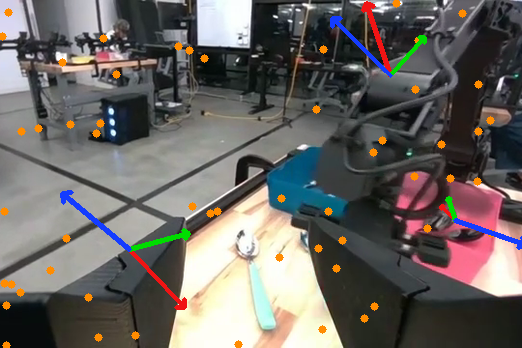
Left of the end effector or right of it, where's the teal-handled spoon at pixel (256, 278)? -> right
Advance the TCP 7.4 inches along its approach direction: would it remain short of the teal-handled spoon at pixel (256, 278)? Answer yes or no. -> Yes.
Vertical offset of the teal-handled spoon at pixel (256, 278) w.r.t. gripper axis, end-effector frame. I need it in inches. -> 9.2 down
